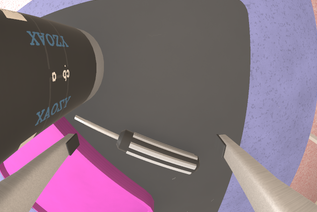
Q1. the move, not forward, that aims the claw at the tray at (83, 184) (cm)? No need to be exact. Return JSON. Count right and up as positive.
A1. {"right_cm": -8, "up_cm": -8}

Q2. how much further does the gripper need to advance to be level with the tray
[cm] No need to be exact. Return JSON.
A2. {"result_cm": 2}

